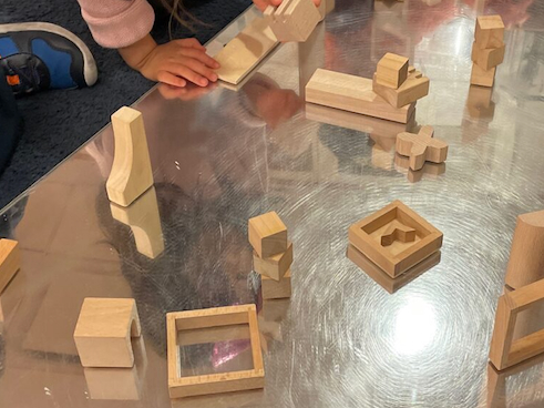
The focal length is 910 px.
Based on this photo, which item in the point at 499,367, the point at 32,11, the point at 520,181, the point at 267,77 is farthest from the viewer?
the point at 32,11

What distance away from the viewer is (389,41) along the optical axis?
1.07 metres

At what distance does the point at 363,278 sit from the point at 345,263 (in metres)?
0.02

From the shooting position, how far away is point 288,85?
101 cm

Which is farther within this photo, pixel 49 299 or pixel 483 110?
pixel 483 110

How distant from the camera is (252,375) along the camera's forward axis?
69cm

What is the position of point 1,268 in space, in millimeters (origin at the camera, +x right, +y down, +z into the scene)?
(-226, 55, 778)

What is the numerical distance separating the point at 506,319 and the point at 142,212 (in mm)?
363

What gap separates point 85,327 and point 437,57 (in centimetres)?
54

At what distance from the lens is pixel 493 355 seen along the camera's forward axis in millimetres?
697

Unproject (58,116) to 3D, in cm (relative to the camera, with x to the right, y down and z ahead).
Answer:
(-26, -11, 114)

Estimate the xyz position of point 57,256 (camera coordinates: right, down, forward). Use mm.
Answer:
(-189, 47, 816)

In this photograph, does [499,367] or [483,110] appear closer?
[499,367]

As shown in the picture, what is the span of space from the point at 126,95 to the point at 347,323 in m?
0.53

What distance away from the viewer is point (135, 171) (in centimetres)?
85

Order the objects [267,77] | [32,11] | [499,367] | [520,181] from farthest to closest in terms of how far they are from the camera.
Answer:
1. [32,11]
2. [267,77]
3. [520,181]
4. [499,367]

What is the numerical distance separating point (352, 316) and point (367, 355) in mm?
42

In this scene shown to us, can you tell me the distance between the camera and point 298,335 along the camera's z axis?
739 mm

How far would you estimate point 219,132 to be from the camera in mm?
953

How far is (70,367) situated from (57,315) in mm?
57

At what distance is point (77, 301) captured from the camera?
78 centimetres

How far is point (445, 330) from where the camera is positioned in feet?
2.41

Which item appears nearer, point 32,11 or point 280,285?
point 280,285
